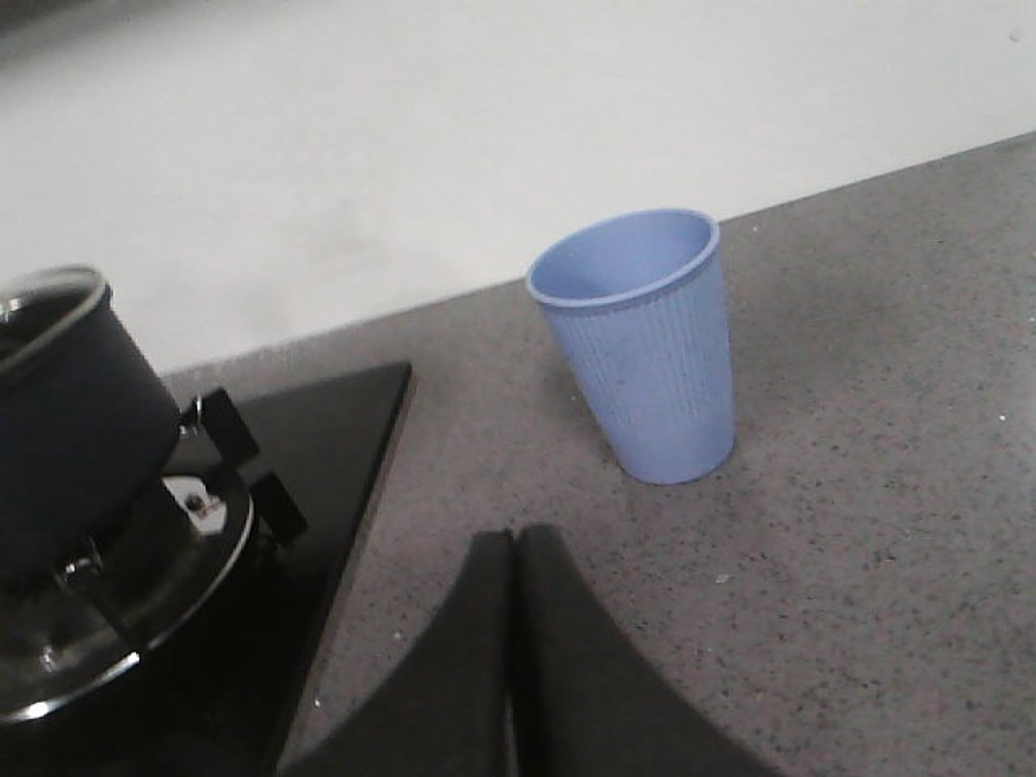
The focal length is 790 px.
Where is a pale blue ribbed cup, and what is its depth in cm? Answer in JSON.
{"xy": [632, 298], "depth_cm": 29.4}
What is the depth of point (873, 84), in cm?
53.1
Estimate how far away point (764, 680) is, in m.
0.269
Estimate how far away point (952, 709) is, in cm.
24.2
